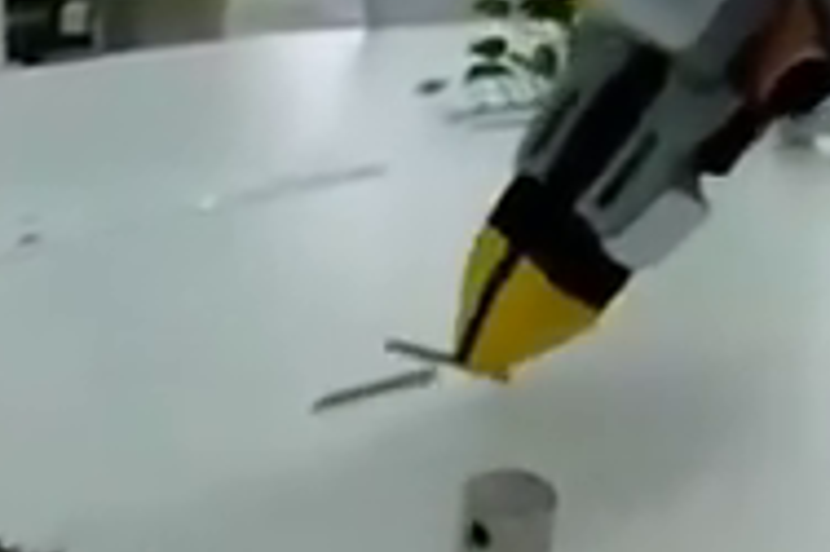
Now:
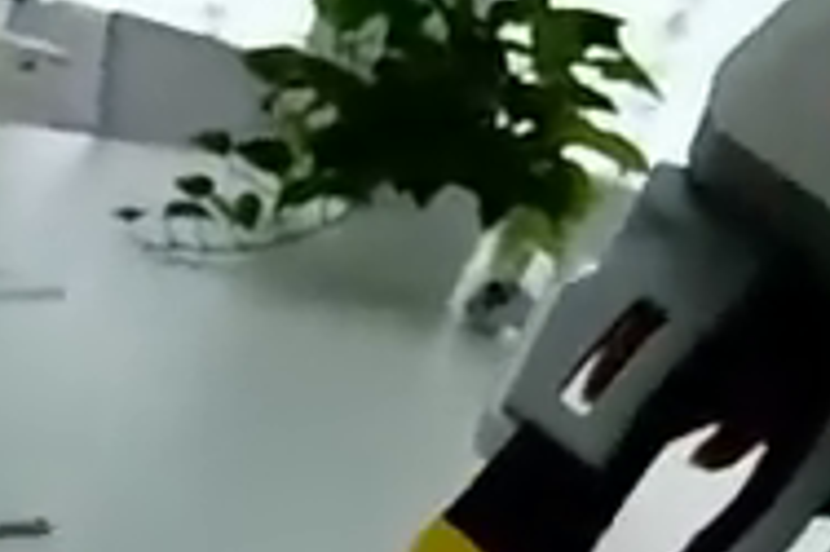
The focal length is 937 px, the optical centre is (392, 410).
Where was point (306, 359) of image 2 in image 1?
hidden
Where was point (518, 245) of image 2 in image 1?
hidden
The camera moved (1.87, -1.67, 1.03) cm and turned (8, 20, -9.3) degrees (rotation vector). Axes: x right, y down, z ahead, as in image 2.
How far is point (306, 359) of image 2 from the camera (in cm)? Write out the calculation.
Match in image 1: hidden, so can't triangulate
Estimated depth ≈ 65.0 cm
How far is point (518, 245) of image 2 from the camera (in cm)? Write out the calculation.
Match in image 1: hidden, so can't triangulate
Estimated depth ≈ 103.7 cm
